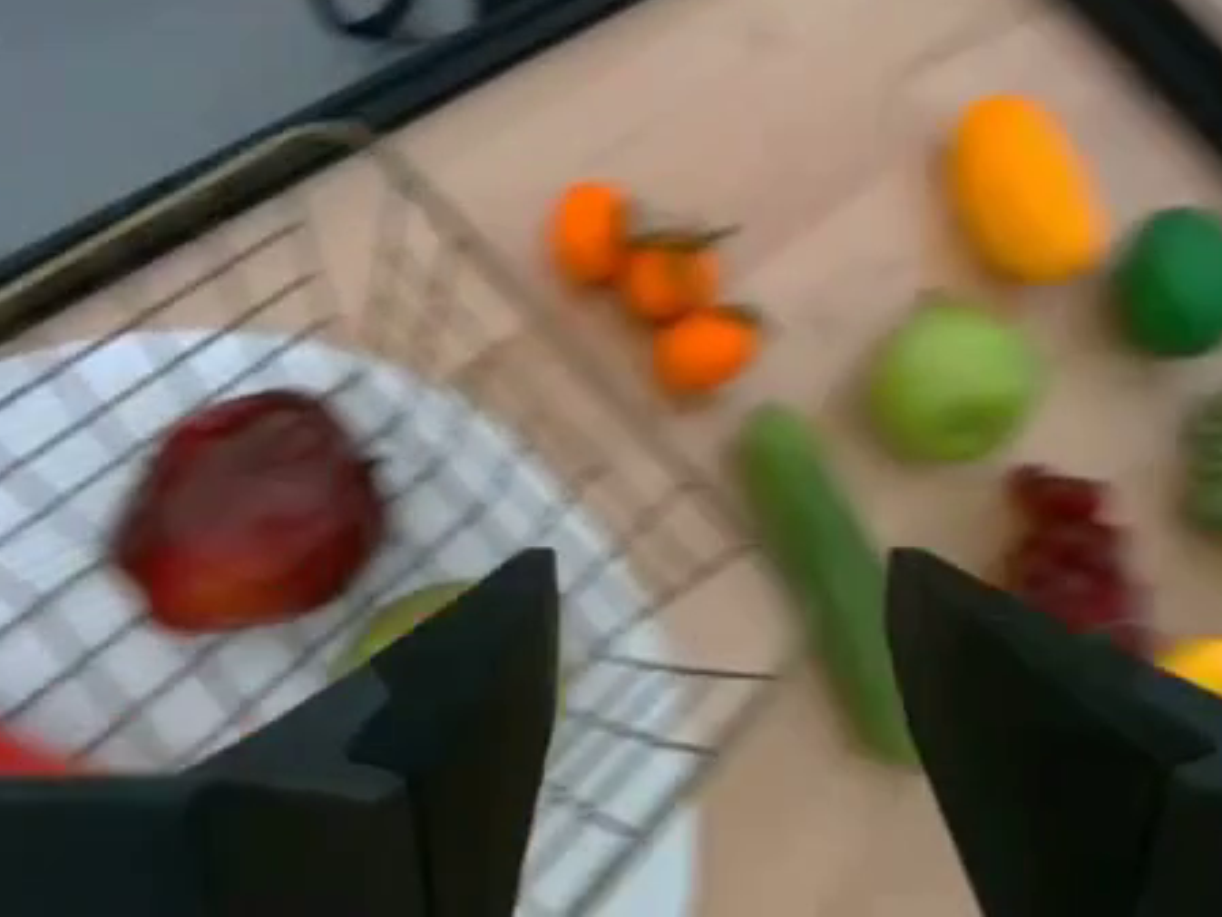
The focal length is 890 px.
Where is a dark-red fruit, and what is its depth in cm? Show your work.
Pixel: (246, 537)
Endpoints: (130, 572), (361, 457)
Span in pixels = sqrt((361 - 130)^2 + (572 - 457)^2) = 258 px
Actual span: about 7.9 cm
Distance = focal length * actual span / span in pixels = 890 * 7.9 / 258 = 27.3 cm
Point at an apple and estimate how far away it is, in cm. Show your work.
Pixel: (953, 385)
Endpoints: (869, 382), (1041, 382)
Span in pixels = 1041 - 869 = 172 px
Actual span: about 7.5 cm
Distance = focal length * actual span / span in pixels = 890 * 7.5 / 172 = 38.8 cm
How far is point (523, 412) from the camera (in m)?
0.386
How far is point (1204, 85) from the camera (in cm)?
56.4
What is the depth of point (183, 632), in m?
0.285
